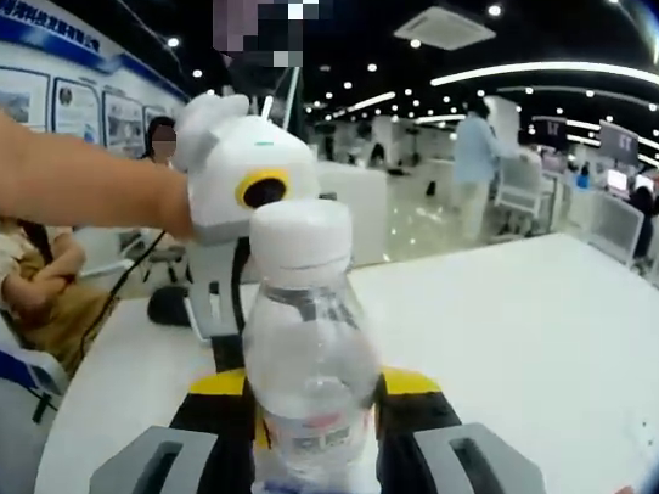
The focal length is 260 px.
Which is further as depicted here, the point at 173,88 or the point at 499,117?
the point at 499,117

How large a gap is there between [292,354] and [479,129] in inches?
104.97

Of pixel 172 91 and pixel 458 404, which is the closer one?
pixel 458 404

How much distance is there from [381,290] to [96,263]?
1188 millimetres

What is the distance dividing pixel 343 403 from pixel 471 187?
2.780m

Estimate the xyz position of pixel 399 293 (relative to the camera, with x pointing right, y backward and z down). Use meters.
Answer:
(0.098, -0.347, 0.064)

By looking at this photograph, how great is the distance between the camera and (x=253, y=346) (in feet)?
0.264

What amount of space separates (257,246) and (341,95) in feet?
17.361

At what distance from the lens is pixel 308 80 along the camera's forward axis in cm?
427.1

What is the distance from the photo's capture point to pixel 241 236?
0.136 meters

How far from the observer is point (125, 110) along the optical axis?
1844 mm

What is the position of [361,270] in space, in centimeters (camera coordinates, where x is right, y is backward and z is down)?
(5.3, -41.8, 3.8)

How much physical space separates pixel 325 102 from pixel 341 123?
52.6 centimetres

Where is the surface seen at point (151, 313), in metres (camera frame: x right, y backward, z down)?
(-0.243, -0.284, 0.089)

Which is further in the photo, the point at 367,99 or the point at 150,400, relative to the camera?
the point at 367,99

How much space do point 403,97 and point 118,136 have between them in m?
4.760

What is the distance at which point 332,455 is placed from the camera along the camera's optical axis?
0.084 meters

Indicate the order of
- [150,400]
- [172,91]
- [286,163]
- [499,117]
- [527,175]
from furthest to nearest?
[499,117], [172,91], [527,175], [150,400], [286,163]

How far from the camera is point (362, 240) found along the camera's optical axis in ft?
6.390

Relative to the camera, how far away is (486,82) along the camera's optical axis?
11.260 feet

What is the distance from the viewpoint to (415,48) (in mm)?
3013

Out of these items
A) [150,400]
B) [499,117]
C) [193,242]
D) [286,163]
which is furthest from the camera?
[499,117]

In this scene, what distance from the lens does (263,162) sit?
106 mm
